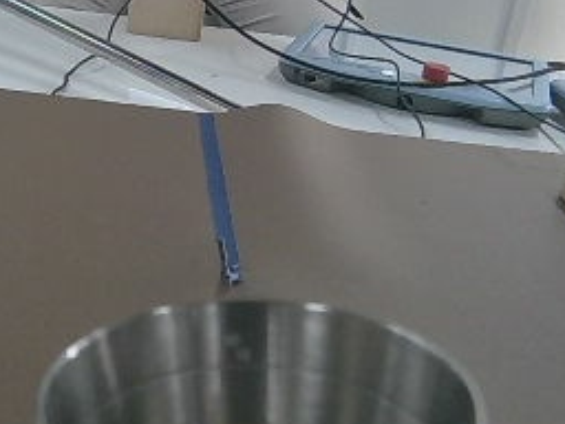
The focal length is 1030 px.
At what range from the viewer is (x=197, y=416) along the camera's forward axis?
220mm

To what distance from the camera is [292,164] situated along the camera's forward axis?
62.1cm

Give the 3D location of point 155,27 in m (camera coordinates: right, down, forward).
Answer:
(-0.156, -0.228, 1.253)

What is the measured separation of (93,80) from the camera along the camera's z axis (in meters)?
1.050

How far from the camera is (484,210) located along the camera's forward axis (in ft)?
1.972

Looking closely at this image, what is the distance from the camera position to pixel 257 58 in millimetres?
1244

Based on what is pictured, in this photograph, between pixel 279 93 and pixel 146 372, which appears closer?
pixel 146 372

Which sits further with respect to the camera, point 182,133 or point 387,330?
point 182,133

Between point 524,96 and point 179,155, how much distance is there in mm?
652

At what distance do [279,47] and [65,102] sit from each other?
2.178 feet

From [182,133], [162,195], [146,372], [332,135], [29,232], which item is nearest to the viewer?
[146,372]

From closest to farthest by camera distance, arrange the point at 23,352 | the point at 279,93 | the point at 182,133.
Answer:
1. the point at 23,352
2. the point at 182,133
3. the point at 279,93

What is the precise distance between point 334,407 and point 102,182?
1.142 ft

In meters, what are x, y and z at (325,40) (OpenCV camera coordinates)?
(0.051, -0.206, 1.245)

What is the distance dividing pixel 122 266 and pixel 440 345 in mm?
143

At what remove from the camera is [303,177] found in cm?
60.1

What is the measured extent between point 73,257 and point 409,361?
10.80 inches

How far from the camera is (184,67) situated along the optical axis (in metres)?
1.152

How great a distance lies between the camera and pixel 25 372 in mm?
373

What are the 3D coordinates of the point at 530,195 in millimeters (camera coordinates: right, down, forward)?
(149, -10, 641)

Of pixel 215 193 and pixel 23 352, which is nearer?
pixel 23 352

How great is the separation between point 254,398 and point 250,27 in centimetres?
136.2

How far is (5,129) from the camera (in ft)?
1.954
